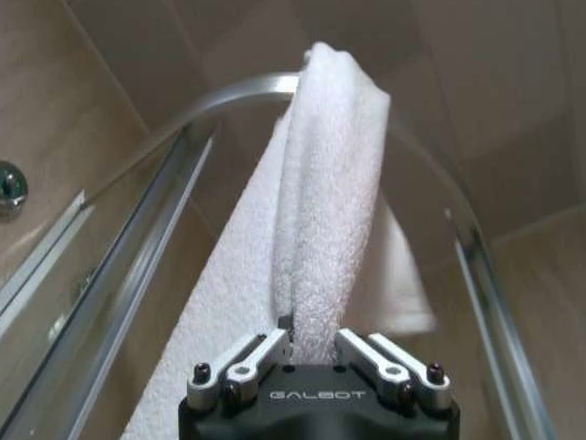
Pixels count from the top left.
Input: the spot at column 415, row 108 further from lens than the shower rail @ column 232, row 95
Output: Yes
